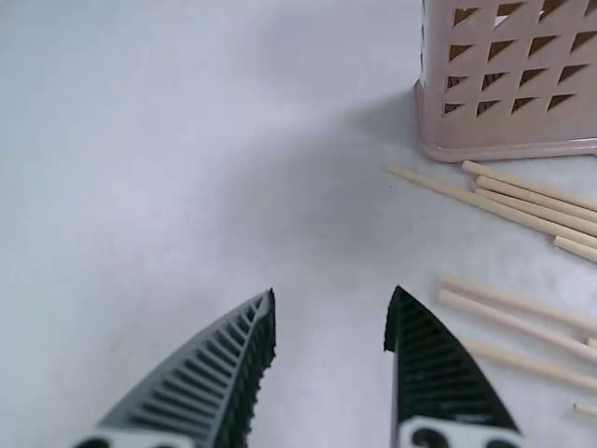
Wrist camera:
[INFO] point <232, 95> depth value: 28.3 cm
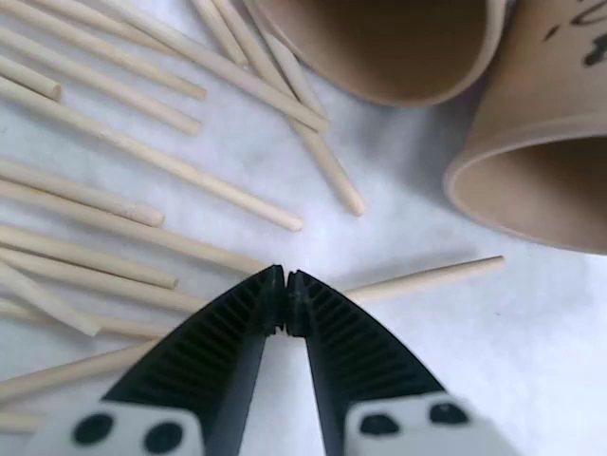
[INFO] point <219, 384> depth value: 8.9 cm
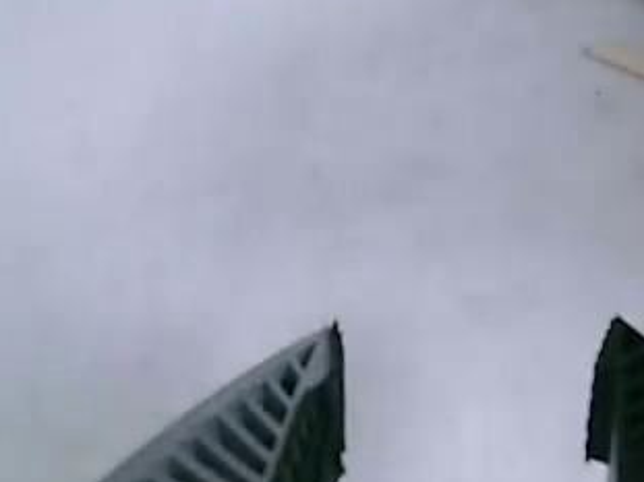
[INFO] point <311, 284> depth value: 21.6 cm
